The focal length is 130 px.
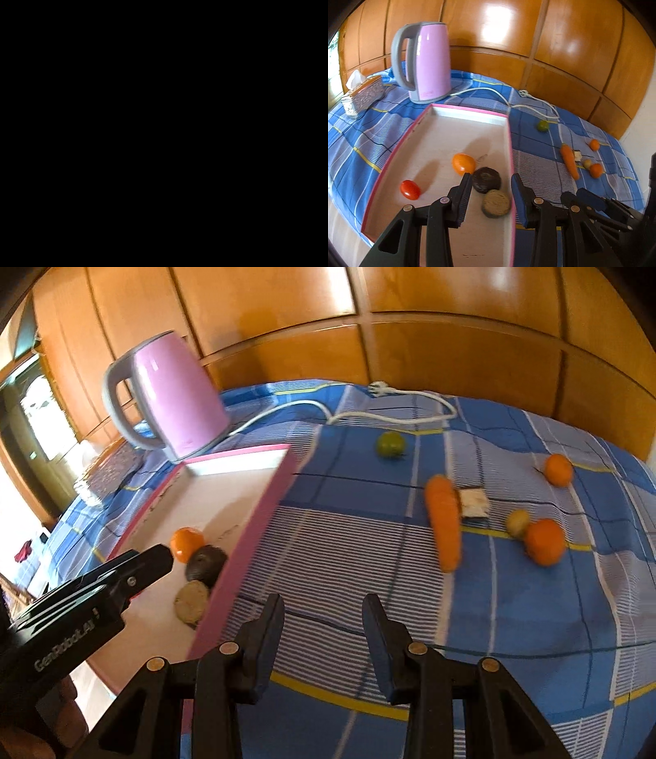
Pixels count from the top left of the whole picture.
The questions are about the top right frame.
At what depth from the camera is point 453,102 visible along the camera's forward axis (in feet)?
1.076

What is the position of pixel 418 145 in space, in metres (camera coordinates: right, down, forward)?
(-0.137, 0.004, 0.211)

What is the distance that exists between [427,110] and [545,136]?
0.990 ft

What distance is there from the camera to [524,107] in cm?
34.3

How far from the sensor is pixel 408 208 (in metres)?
0.064

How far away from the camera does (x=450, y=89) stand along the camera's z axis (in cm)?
36.3

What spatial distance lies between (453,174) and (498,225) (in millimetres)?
101

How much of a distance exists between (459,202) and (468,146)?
16.2 centimetres

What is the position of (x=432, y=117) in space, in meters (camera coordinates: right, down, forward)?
(-0.139, -0.059, 0.272)

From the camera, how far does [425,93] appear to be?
0.972 ft

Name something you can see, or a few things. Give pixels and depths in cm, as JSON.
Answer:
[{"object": "pink kettle", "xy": [431, 61], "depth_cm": 24.7}, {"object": "orange fruit", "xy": [463, 163], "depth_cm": 17.3}, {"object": "red tomato", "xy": [410, 189], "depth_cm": 13.3}]

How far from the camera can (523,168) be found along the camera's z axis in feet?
0.741

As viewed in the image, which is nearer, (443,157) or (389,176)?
(389,176)

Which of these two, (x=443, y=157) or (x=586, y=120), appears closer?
(x=443, y=157)

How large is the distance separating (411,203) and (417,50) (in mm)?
326

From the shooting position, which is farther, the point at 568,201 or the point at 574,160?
the point at 574,160

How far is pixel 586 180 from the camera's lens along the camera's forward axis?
0.754ft

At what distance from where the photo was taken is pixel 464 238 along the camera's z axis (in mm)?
123
